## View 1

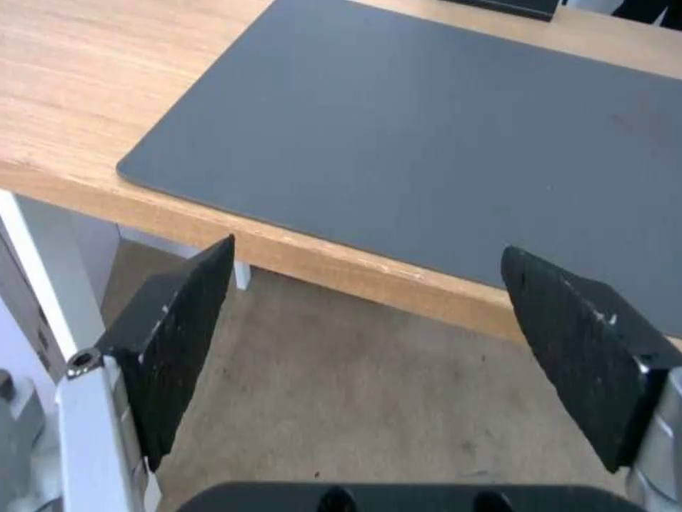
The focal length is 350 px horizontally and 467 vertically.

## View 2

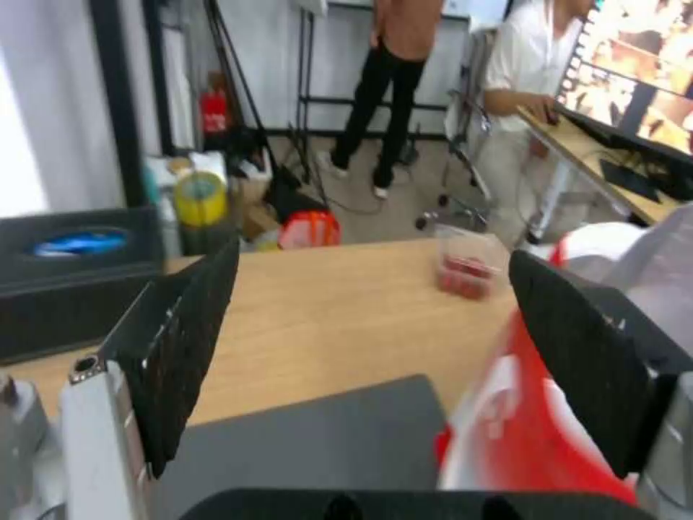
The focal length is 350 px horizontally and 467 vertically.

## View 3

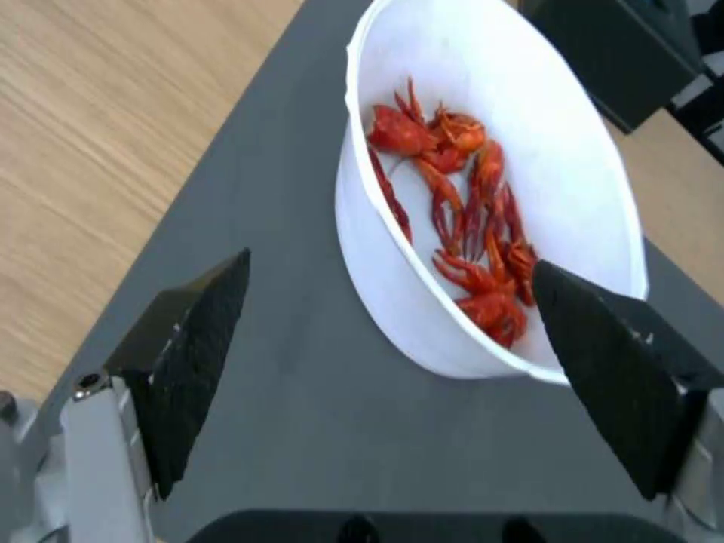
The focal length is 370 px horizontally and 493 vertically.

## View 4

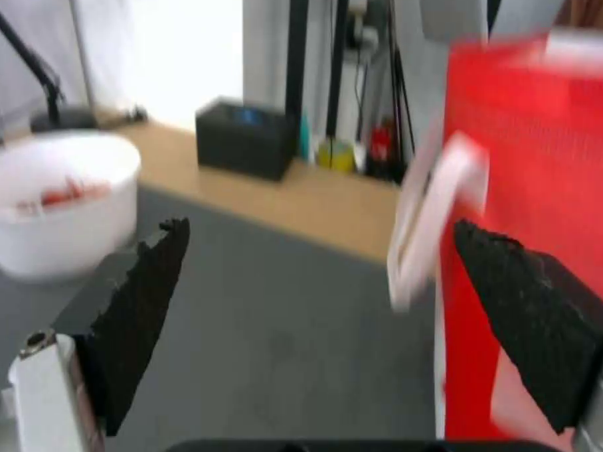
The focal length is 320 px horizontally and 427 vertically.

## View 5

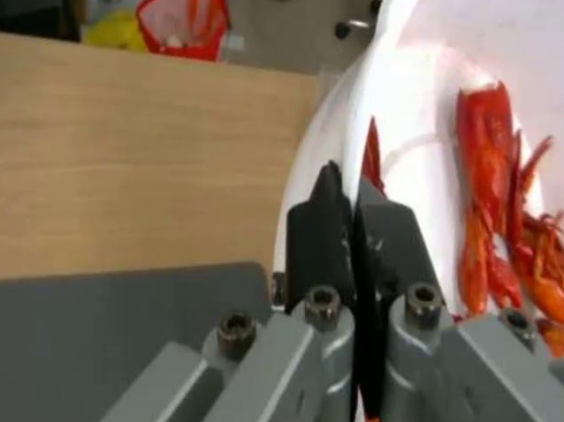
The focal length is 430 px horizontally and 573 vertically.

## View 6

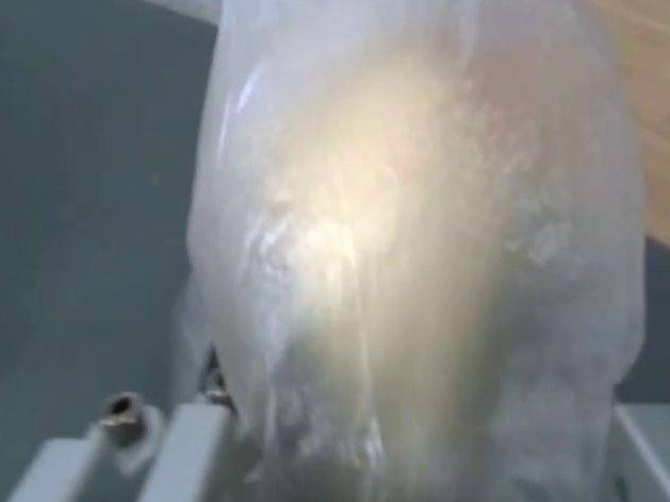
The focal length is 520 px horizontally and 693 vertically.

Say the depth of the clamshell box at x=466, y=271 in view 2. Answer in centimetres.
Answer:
66.7
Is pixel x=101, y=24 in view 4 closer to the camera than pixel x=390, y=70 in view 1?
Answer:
nope
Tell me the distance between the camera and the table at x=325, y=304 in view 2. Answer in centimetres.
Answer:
60.9
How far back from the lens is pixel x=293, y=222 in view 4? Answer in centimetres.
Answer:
69.8
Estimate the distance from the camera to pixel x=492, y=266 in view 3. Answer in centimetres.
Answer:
31.2
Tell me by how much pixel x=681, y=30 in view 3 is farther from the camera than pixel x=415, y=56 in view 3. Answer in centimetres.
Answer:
15.5
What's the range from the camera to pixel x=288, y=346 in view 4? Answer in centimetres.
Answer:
45.6
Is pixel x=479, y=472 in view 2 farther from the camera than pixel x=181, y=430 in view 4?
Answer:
nope
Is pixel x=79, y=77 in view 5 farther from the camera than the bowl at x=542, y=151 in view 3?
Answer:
yep
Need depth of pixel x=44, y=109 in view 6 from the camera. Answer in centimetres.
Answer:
15.6
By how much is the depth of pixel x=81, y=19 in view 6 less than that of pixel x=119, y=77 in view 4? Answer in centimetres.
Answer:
78.2
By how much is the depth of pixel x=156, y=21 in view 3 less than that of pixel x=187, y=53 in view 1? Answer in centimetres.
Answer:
5.6
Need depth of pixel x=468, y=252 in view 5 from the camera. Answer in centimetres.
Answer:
22.5
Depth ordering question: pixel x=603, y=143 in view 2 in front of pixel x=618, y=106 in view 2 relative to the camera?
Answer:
nope
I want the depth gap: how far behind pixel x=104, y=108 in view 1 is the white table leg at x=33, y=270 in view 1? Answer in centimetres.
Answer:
6.1
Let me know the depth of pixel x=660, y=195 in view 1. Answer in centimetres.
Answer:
28.5
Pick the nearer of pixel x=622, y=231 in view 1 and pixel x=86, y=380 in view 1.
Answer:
pixel x=86, y=380 in view 1
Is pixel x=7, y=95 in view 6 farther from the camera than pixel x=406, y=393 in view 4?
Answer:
nope
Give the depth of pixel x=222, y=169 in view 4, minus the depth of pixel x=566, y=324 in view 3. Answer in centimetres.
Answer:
70.3
